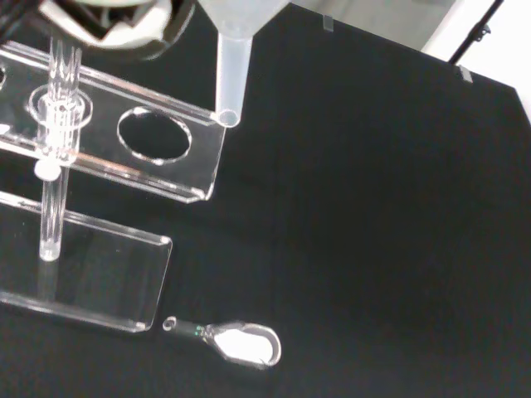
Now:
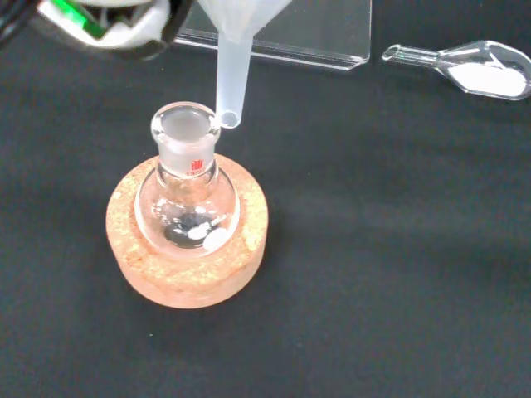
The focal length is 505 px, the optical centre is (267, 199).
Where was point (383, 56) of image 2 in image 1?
[163, 325]
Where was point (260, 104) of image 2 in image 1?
[45, 375]
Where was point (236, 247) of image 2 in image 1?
out of view
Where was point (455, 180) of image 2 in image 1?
out of view
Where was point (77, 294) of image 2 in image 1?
out of view
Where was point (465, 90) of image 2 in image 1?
[225, 357]
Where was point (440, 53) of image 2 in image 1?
[208, 327]
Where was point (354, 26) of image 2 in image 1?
[147, 288]
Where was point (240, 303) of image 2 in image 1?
out of view
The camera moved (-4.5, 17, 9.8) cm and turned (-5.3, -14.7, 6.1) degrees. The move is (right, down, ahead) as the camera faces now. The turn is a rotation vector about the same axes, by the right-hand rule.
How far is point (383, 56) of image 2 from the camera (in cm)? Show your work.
Match in image 1: (163, 325)
Lens distortion: small
With the camera's turn undone = (163, 325) rotated by (5.3, 14.7, -6.1) degrees = (306, 278)
Disparity in y = 278 - 56 = 222 px
Pixels from centre = 278 - 199 = 79 px
Depth = (focal length × move down - pixels from centre × move ahead) / disparity = (505 × 17 - 79 × 9.8) / 222 = (8585 - 774.2) / 222 = 7810.8 / 222 = 35.2 cm
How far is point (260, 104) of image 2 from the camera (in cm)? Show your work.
Match in image 1: (45, 375)
Lens distortion: small
With the camera's turn undone = (45, 375) rotated by (5.3, 14.7, -6.1) degrees = (206, 328)
Disparity in y = 328 - 104 = 224 px
Pixels from centre = 328 - 199 = 129 px
Depth = (focal length × move down - pixels from centre × move ahead) / disparity = (505 × 17 - 129 × 9.8) / 224 = (8585 - 1264.2) / 224 = 7320.8 / 224 = 32.7 cm
